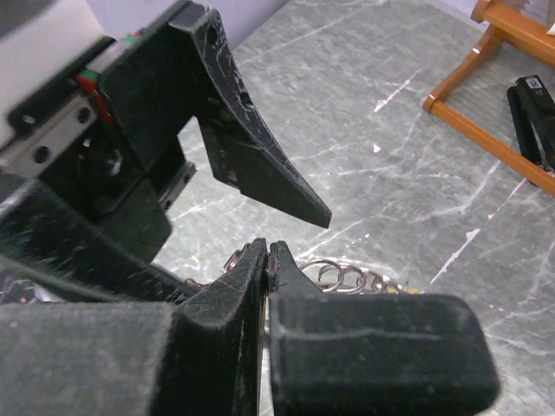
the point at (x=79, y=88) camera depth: 12.0 centimetres.
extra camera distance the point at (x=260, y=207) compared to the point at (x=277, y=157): 34.5 centimetres.
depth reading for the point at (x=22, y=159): 10.7 centimetres.
